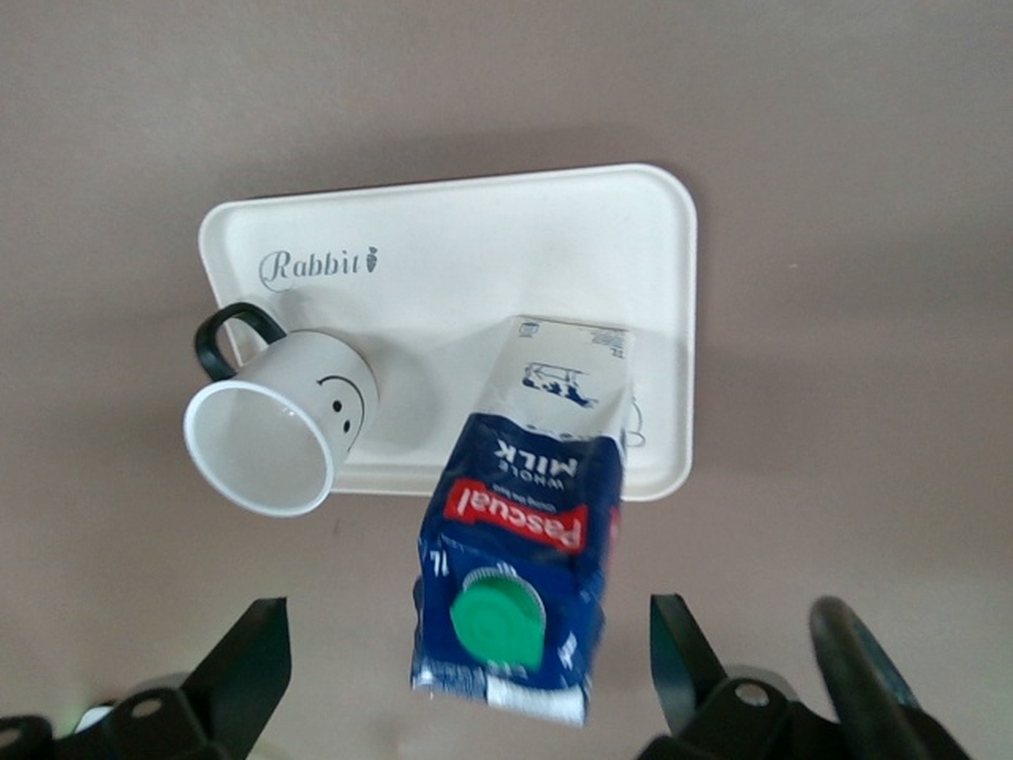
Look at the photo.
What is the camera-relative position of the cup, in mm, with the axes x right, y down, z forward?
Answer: [-153, 27, 399]
